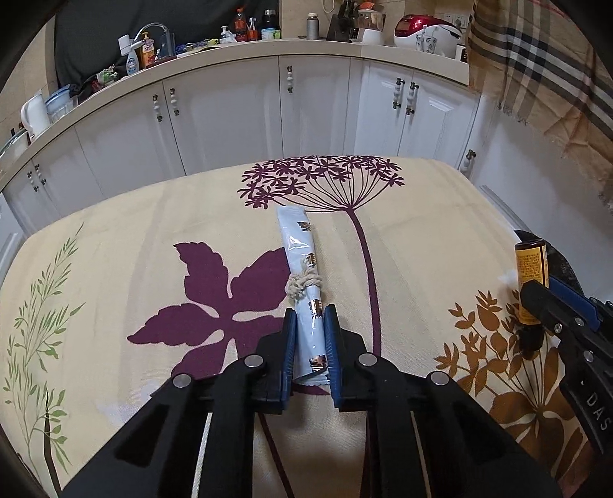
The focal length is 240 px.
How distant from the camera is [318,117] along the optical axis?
0.87 m

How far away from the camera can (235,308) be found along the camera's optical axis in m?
0.13

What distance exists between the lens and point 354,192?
0.20 metres

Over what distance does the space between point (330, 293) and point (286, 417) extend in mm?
75

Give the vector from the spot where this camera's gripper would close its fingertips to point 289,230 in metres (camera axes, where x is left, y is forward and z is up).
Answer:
(0.012, 0.016, 0.051)

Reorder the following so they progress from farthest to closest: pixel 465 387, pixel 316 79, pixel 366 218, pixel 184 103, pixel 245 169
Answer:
pixel 316 79 > pixel 184 103 > pixel 245 169 > pixel 366 218 > pixel 465 387

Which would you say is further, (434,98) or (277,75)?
(277,75)

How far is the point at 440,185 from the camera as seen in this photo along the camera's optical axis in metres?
0.21

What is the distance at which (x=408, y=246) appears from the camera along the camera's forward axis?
0.16m

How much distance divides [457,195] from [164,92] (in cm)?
92.3

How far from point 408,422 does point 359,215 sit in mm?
155

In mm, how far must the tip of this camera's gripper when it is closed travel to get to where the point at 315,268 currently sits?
29

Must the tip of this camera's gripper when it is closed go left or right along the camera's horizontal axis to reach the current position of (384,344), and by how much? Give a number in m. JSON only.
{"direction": "right", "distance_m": 0.040}

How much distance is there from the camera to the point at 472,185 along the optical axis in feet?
0.73

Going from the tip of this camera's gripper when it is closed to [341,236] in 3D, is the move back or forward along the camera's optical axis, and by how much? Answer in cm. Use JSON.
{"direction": "forward", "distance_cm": 3.6}

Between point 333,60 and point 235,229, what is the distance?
91.0cm

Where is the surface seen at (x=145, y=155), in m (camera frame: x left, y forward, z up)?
(0.660, 0.706, 0.406)

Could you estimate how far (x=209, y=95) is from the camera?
0.65 m

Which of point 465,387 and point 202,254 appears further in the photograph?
point 202,254

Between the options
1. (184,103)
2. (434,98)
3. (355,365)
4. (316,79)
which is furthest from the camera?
(316,79)

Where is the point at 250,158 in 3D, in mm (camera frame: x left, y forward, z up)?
(255, 923, 422)

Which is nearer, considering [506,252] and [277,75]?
[506,252]

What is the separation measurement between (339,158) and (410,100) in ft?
1.90

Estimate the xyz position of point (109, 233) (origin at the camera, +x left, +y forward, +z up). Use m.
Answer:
(0.203, 0.172, 0.024)

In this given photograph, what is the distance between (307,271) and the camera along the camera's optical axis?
5.08 inches

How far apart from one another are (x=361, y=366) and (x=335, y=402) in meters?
0.01

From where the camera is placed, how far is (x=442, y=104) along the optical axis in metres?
0.47
